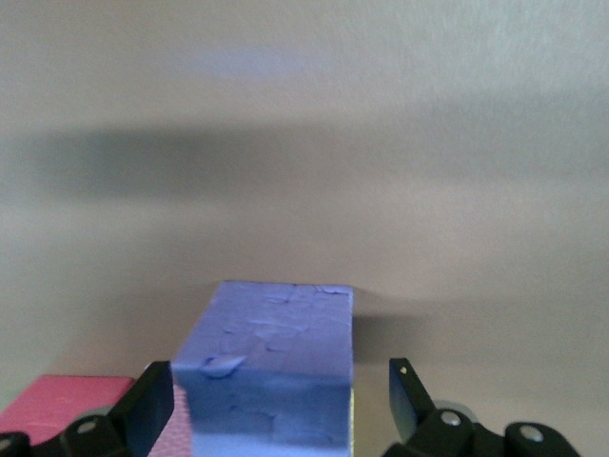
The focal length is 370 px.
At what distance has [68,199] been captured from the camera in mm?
171

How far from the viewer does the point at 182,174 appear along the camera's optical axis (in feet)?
0.523

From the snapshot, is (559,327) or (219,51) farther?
(559,327)

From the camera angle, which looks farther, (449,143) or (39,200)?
(39,200)

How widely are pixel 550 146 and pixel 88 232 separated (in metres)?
0.204

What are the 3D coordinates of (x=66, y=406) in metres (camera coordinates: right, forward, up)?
(-0.129, 0.195, -0.094)

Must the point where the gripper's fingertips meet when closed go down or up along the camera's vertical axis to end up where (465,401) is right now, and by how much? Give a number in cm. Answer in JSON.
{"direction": "down", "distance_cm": 2.7}

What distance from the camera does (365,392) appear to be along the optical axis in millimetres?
190

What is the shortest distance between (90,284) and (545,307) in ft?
0.714

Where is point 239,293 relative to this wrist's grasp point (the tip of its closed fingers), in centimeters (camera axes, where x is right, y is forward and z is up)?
(-2.0, 0.2, 3.1)

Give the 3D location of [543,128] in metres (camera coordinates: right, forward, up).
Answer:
(0.088, 0.135, 0.038)

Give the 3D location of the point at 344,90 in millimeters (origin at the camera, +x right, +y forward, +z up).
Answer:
(14, 139, 53)

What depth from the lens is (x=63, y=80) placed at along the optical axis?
0.151 metres

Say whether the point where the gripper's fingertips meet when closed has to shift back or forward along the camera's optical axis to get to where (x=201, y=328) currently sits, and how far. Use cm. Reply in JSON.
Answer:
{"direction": "back", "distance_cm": 2.2}

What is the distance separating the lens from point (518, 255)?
0.154 metres

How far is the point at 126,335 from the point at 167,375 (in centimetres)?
6.9

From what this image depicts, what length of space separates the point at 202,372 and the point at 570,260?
0.499 ft

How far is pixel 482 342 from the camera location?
0.171 metres

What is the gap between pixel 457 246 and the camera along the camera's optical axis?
0.156 meters

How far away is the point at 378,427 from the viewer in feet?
0.649

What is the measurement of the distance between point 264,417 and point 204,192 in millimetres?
93

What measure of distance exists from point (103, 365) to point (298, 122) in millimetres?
174

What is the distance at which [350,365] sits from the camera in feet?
0.405

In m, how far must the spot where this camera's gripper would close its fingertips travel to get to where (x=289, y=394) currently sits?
0.044
